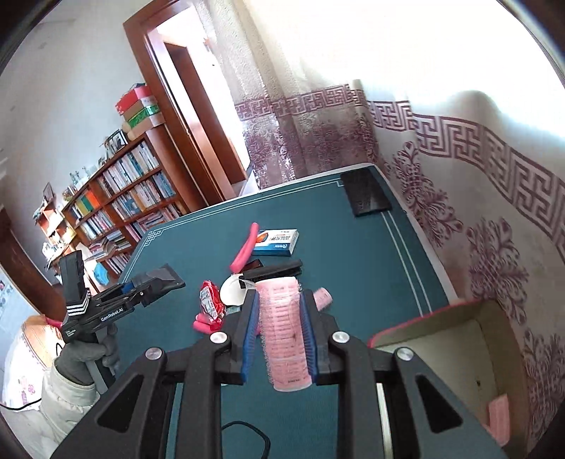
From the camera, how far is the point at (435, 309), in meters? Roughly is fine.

Maybe 0.22 m.

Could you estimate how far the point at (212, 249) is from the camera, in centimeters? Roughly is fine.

I'd say 49 cm.

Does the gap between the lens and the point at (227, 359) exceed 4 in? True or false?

false

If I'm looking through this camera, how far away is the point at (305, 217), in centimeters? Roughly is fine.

Estimated at 45 cm.

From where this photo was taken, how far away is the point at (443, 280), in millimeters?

The point at (443, 280) sits about 245 mm away.

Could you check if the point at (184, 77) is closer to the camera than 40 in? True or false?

false

